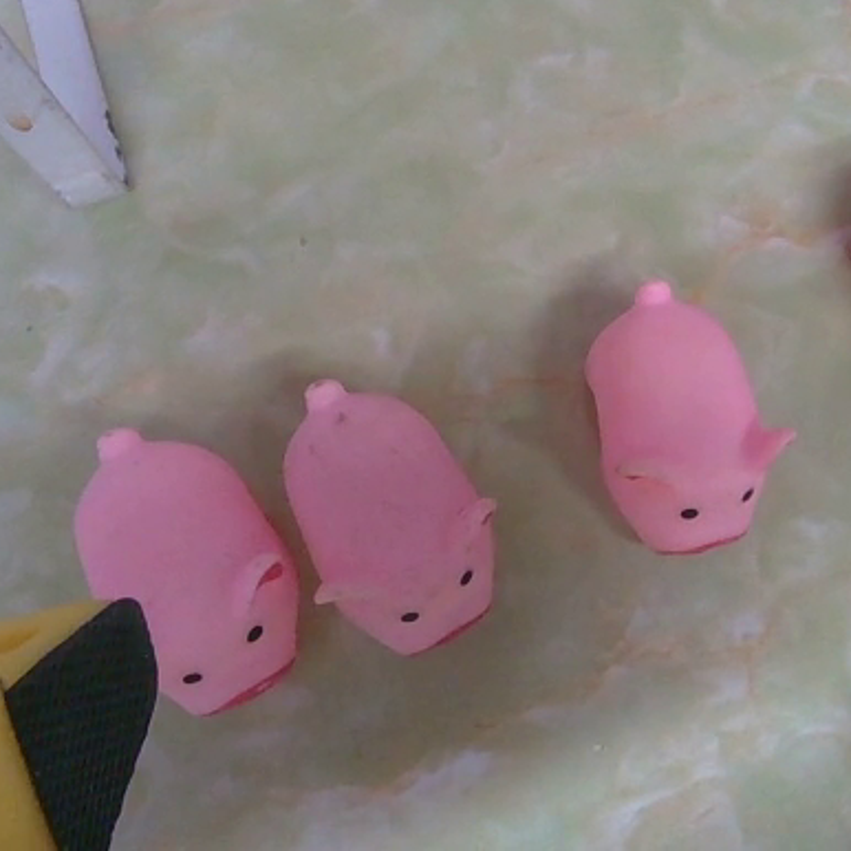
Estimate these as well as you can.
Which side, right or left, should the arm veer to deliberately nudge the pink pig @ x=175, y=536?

Left.

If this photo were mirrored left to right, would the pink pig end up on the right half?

Yes.

